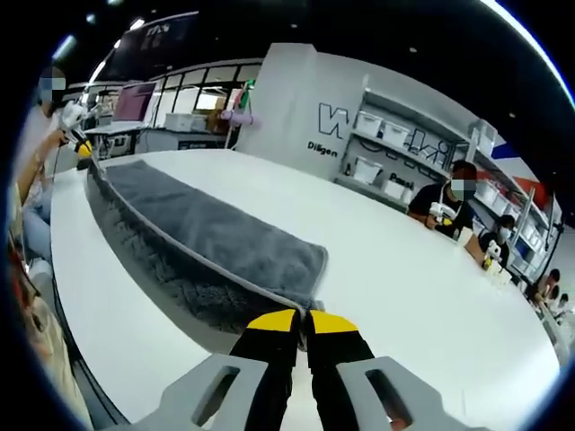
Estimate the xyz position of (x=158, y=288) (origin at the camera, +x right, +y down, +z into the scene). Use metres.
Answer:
(-0.150, 0.069, 0.155)

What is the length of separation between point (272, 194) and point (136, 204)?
388mm

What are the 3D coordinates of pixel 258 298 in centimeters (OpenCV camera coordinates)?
(-3.0, 5.6, 13.4)

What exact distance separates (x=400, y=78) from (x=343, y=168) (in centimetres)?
178.4

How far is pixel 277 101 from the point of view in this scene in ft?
8.053

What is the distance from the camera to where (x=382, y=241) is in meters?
0.495

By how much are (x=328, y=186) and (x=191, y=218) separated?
0.779 meters

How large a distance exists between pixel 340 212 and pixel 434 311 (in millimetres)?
425

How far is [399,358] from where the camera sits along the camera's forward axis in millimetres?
165

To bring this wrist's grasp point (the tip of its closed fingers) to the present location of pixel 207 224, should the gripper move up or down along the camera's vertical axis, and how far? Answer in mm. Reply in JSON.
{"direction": "up", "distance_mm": 55}

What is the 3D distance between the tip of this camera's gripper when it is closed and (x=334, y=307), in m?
0.121

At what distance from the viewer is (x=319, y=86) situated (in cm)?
228.7

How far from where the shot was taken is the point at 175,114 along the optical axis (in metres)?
1.788

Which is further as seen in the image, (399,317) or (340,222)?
(340,222)

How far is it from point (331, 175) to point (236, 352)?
2837mm

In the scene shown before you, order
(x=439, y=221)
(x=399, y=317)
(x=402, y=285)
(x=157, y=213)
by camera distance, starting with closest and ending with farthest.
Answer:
(x=399, y=317), (x=157, y=213), (x=402, y=285), (x=439, y=221)

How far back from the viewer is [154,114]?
3.888 metres

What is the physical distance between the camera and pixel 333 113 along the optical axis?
2415mm

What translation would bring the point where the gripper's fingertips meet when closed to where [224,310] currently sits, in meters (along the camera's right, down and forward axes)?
(-0.073, 0.016, 0.011)

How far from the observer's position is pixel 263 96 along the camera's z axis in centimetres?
244.2

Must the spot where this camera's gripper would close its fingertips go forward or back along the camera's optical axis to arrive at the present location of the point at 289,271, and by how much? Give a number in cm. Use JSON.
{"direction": "forward", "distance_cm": 13.5}

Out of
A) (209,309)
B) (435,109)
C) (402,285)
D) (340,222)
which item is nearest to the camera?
(209,309)

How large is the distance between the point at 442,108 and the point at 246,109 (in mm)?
2950

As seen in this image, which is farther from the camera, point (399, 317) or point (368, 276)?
point (368, 276)

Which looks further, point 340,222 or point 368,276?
point 340,222

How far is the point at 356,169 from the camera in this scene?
2.185 metres

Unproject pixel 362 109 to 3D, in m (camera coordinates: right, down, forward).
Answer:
(0.914, -1.654, 2.249)
